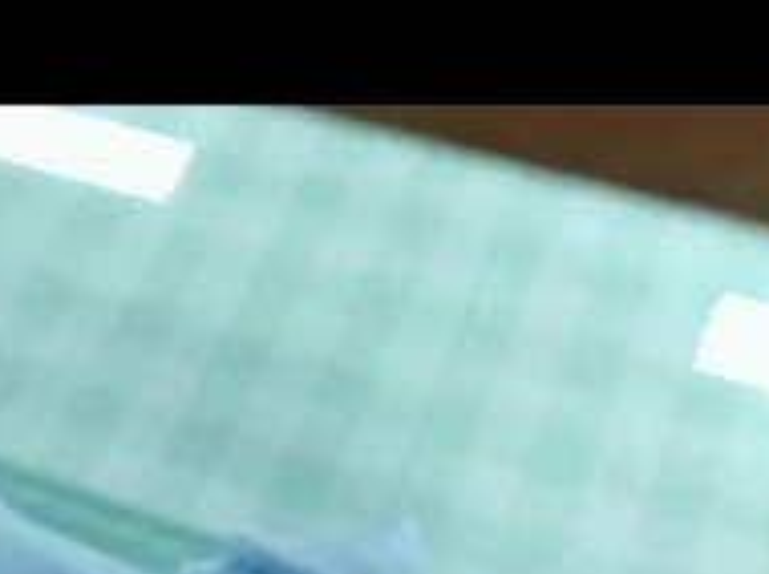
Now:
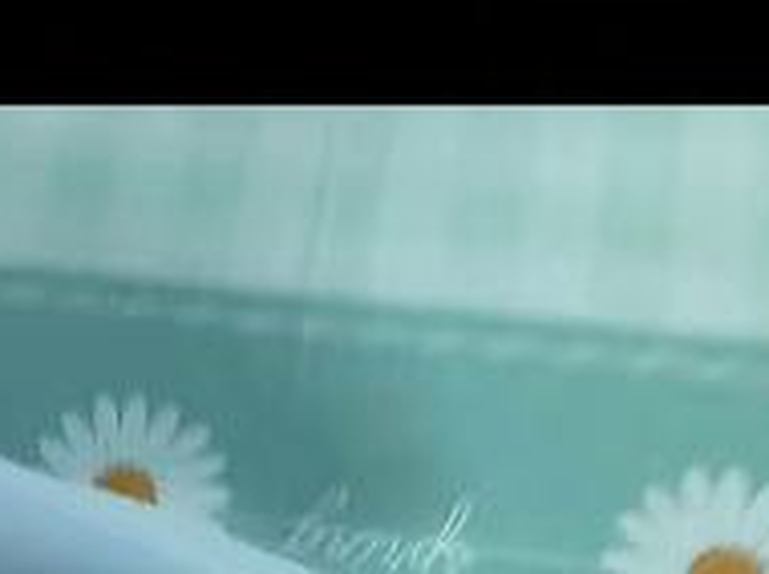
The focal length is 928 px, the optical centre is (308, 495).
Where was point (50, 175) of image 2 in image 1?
[149, 434]
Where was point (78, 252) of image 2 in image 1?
[156, 502]
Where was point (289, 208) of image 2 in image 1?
[340, 509]
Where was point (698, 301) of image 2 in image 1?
out of view
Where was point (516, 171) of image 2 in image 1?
[531, 527]
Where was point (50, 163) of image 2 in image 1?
[152, 424]
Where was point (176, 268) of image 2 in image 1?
[235, 536]
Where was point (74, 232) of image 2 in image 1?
[157, 485]
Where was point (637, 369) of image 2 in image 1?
out of view
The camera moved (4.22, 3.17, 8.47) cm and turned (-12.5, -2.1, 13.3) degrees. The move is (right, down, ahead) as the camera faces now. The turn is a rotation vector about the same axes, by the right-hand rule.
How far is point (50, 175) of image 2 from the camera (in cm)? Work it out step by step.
In image 1: (149, 434)
Lens distortion: small
With the camera's turn undone = (149, 434) rotated by (12.5, 2.1, -13.3) degrees = (145, 263)
Parallax in x = 145 - 50 = 95 px
Pixels from centre = 145 - 308 = -163 px
Depth = (focal length × move right - pixels from centre × move ahead) / parallax = (928 × 4.22 - (-163) × 8.47) / 95 = (3916.16 - (-1380.61)) / 95 = 5296.77 / 95 = 55.8 cm
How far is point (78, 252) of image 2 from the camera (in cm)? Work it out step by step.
In image 1: (156, 502)
Lens distortion: small
With the camera's turn undone = (156, 502) rotated by (12.5, 2.1, -13.3) degrees = (170, 331)
Parallax in x = 170 - 78 = 92 px
Pixels from centre = 170 - 308 = -138 px
Depth = (focal length × move right - pixels from centre × move ahead) / parallax = (928 × 4.22 - (-138) × 8.47) / 92 = (3916.16 - (-1168.86)) / 92 = 5085.02 / 92 = 55.3 cm
